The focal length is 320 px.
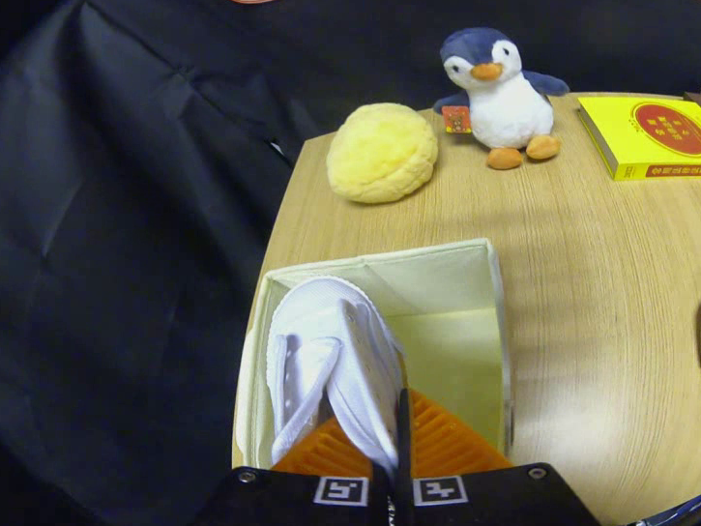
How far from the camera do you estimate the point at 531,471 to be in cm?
5.8

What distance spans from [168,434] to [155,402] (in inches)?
4.13

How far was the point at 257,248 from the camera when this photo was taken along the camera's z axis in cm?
93.6

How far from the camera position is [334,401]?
111 millimetres

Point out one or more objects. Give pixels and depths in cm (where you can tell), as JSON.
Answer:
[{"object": "open storage box", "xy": [481, 291], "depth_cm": 26.1}, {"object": "plush penguin", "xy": [498, 98], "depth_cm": 31.4}, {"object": "thick yellow book", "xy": [656, 138]}, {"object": "white canvas shoe", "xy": [332, 359], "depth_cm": 12.2}]

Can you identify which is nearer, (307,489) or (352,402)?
(307,489)

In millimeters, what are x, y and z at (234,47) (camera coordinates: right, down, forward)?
(-301, -584, 549)

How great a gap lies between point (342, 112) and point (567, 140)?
0.568 metres

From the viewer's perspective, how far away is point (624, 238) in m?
0.266

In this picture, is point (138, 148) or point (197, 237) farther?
point (197, 237)

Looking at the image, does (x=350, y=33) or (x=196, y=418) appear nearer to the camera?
(x=350, y=33)

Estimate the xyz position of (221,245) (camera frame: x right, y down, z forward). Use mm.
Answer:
(-375, -59, 870)

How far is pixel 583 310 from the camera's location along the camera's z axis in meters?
0.264

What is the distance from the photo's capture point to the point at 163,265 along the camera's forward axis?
0.691 m

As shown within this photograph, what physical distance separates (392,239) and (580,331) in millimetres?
273

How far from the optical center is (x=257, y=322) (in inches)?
10.52

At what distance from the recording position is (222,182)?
0.806 meters

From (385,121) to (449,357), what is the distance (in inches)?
13.40
